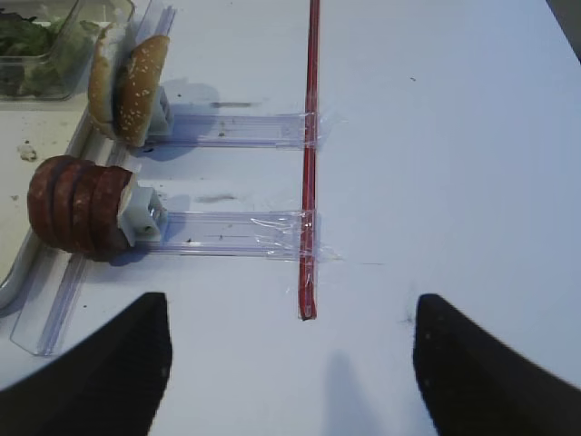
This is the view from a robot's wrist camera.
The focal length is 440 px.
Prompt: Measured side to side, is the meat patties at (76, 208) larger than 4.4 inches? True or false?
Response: false

